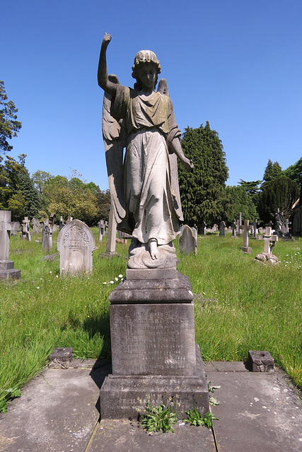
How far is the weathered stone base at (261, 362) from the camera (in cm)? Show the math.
Opposite edges: (248, 361), (273, 361)
Actual size ≈ 27.0 cm
Apparent size = 273 - 248 = 25 px
Focal length ≈ 300 px
Depth = focal length × actual size / apparent size = 300 × 27.0 / 25 = 324.0 cm
